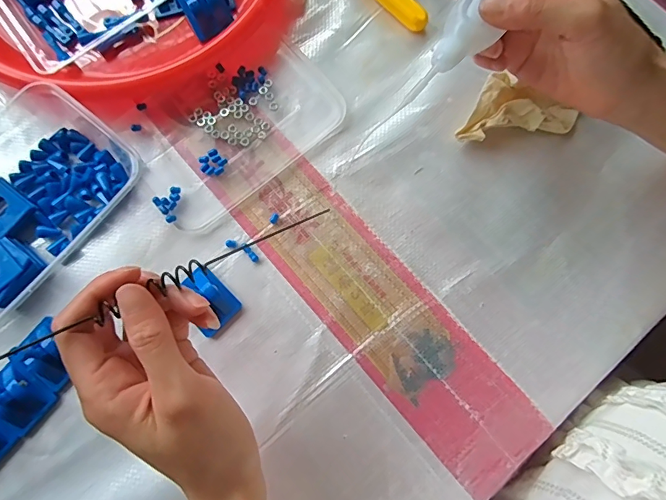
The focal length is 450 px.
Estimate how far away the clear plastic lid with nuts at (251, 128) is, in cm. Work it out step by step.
Opposite edges: (151, 195), (342, 95)
Actual size ≈ 17.1 cm
Size in the image = √((342 - 151)² + (195 - 95)²) = 216 px
Depth = focal length × actual size / size in the image = 450 × 17.1 / 216 = 35.6 cm
